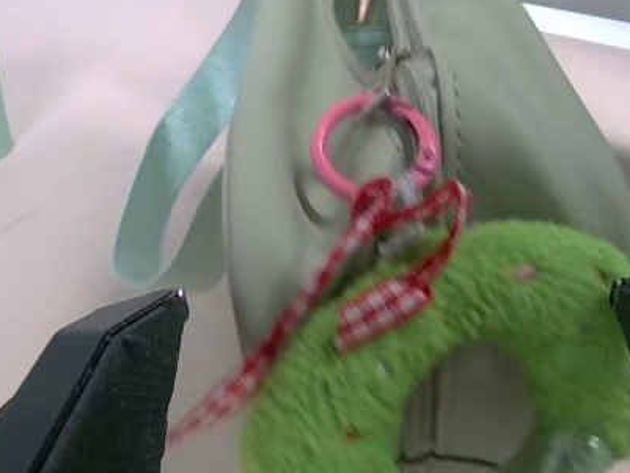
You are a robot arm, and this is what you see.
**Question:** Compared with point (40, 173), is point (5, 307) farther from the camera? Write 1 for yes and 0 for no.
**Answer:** 0

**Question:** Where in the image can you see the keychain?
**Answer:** (315, 445)

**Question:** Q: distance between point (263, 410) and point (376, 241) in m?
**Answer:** 0.036

